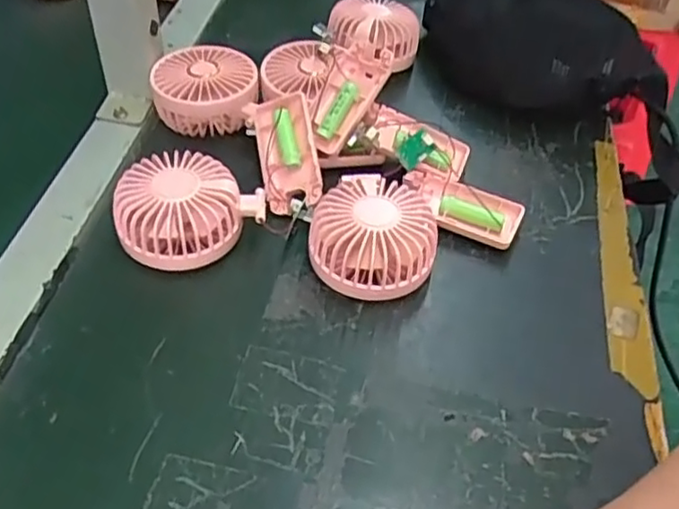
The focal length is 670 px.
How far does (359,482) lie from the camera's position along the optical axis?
0.370m

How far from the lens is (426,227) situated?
45.1 centimetres

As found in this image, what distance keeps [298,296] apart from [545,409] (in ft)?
0.573

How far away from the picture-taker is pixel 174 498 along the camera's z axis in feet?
1.183

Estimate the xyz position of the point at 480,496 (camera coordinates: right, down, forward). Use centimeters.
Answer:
(7.7, 13.3, 36.8)

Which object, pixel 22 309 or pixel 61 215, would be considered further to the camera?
pixel 61 215

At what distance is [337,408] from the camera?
0.400 metres

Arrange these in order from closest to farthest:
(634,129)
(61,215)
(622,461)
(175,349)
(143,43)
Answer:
(622,461)
(175,349)
(61,215)
(143,43)
(634,129)

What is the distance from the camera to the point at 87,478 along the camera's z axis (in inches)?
14.37

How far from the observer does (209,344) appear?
429 millimetres

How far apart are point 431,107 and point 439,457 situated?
0.349 meters

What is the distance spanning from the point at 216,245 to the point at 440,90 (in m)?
0.283

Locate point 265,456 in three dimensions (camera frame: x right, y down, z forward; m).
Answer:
(-0.042, 0.115, 0.379)

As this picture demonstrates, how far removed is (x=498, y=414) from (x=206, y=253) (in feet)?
0.719

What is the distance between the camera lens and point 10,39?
27.79 inches

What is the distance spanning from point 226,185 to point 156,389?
14.8 cm

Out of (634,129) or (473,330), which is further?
(634,129)

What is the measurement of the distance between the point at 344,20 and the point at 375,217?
25.6 cm

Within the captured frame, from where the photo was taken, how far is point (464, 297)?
469 mm

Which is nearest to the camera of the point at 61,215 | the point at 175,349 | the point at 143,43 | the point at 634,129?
the point at 175,349

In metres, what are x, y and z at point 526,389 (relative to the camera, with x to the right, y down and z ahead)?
(0.116, 0.084, 0.416)

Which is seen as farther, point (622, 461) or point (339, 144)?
point (339, 144)

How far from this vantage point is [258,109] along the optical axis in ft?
1.751
